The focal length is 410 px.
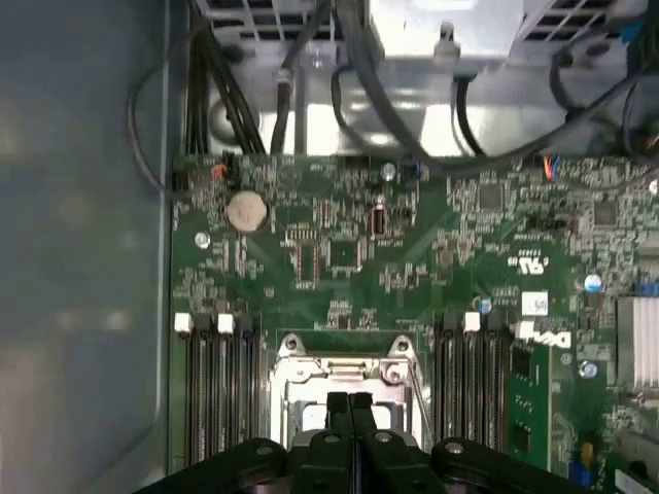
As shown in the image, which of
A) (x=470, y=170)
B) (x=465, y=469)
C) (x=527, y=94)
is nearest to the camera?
(x=465, y=469)

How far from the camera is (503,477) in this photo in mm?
95

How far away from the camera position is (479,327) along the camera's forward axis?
0.189m

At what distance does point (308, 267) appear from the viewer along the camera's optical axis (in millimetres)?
207

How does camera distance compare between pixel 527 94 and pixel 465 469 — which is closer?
pixel 465 469

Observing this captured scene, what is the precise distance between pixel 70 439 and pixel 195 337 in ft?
0.238

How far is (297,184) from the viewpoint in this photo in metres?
0.209

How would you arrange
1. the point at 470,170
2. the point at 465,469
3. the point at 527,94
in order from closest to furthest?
1. the point at 465,469
2. the point at 470,170
3. the point at 527,94

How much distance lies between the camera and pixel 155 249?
0.198 m

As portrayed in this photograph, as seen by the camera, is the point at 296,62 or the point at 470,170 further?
the point at 296,62

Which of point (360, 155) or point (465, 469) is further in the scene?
point (360, 155)

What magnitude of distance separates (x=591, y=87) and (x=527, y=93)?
0.036 m

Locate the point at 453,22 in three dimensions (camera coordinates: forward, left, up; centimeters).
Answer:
(12.7, -4.0, 7.2)

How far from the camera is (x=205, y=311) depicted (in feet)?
0.681

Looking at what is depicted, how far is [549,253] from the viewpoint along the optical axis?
8.06 inches

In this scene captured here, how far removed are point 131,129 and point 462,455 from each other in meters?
0.168

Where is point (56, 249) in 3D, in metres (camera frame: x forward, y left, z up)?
(0.124, 0.083, 0.001)

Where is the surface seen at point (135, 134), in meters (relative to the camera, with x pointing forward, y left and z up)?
(0.170, 0.080, 0.049)

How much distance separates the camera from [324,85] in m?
0.224

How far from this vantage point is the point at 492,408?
0.200m

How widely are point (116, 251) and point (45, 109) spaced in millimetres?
61

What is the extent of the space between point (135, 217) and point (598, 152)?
0.234m

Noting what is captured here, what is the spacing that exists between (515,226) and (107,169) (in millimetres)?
187
